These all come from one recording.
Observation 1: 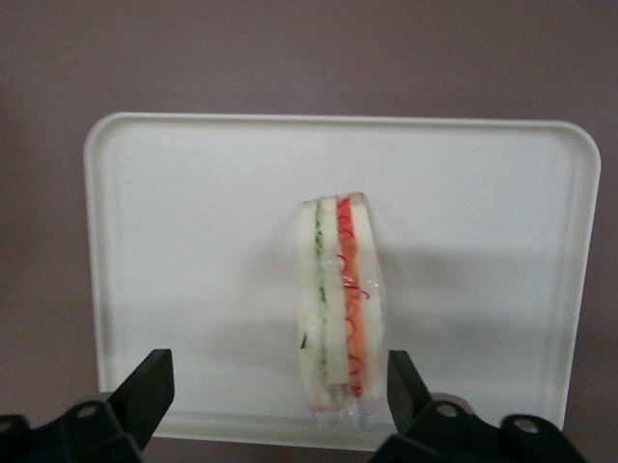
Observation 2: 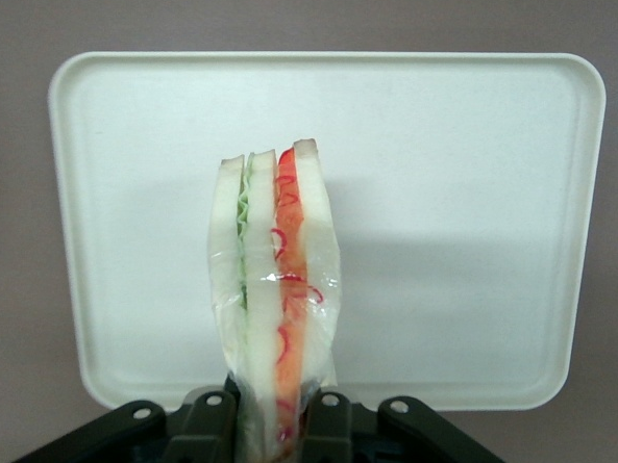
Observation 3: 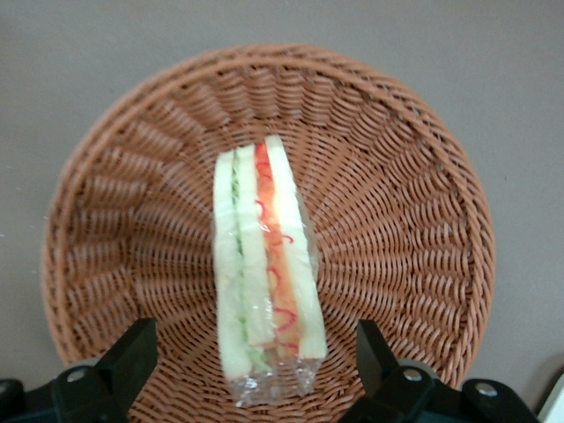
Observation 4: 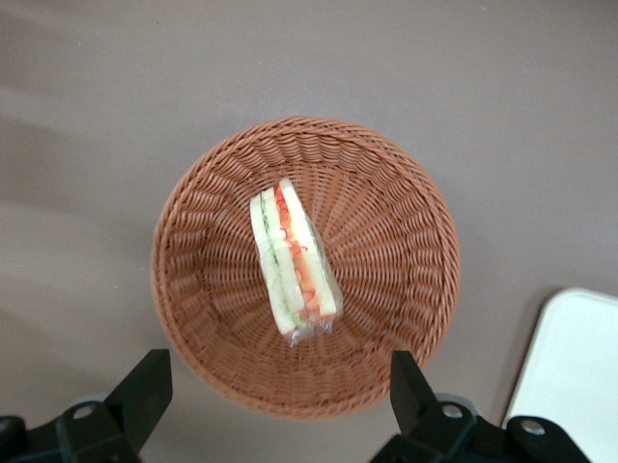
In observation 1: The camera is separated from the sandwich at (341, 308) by 9 inches.
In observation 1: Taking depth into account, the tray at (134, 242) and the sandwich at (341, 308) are 7 inches apart.
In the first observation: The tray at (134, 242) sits 12 inches from the camera.
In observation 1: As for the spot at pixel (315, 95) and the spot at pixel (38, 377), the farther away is the spot at pixel (38, 377).
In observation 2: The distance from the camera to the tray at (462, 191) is 12 inches.
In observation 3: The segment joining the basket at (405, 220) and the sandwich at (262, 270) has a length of 6 inches.
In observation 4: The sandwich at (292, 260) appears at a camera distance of 12 inches.
